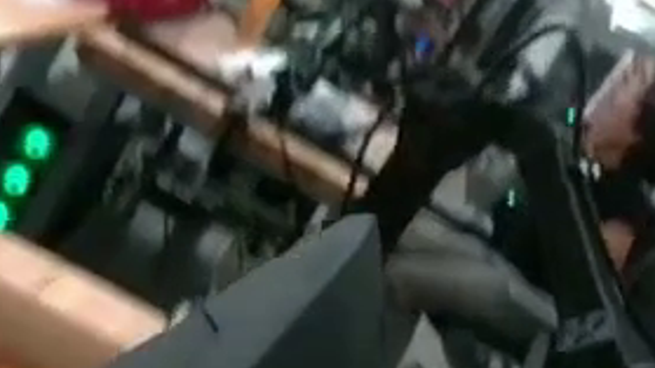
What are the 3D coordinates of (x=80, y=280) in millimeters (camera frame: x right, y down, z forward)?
(-231, 91, 813)

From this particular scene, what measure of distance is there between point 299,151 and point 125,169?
114.7 centimetres

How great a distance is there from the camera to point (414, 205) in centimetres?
65.8

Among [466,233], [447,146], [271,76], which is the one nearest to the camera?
[447,146]

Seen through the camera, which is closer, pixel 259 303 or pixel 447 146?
pixel 259 303

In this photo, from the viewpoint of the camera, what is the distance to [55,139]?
2173 mm

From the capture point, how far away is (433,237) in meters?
2.316

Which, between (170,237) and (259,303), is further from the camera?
(170,237)

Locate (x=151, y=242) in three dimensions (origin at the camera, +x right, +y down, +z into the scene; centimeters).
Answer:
(-55.5, 18.5, 269.6)

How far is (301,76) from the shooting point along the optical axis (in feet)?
6.189

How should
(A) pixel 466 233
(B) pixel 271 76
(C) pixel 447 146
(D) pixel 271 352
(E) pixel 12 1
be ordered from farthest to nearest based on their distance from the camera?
(A) pixel 466 233, (B) pixel 271 76, (E) pixel 12 1, (C) pixel 447 146, (D) pixel 271 352

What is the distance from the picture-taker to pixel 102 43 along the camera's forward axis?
5.547ft

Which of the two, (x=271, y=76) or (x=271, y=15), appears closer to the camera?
(x=271, y=76)

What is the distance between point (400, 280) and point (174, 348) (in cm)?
217.3

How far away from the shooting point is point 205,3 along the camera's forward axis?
240.7 cm

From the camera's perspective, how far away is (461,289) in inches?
86.19

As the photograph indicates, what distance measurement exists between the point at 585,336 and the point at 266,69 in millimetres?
1556

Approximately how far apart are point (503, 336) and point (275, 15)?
1275 millimetres

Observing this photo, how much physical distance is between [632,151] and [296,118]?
1162 millimetres

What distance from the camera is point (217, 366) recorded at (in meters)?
0.068

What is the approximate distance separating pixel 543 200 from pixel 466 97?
0.344ft

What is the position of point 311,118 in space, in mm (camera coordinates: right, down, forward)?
(-33, -159, 1868)

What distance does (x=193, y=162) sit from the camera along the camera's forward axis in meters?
2.747
